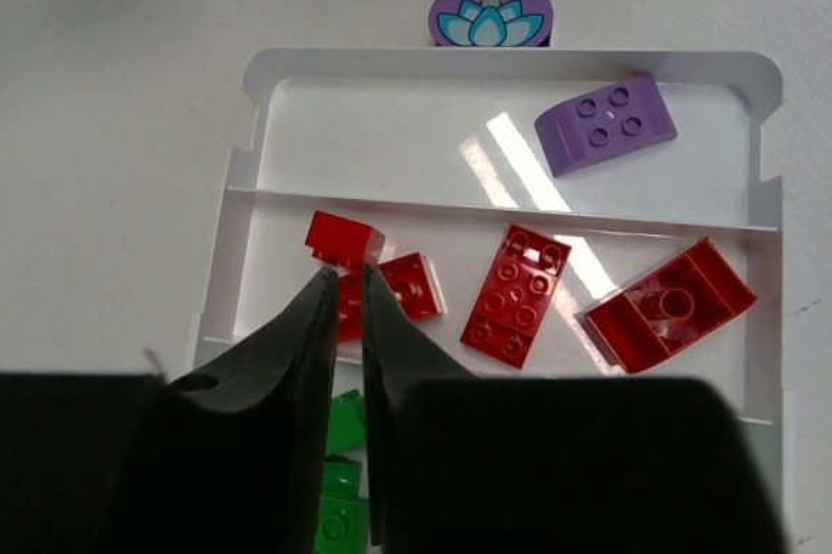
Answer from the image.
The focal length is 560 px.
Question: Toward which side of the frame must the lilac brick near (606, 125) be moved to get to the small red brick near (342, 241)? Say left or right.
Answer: left

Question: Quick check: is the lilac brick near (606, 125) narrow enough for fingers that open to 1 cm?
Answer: no

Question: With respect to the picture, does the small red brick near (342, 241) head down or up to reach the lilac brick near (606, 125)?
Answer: up

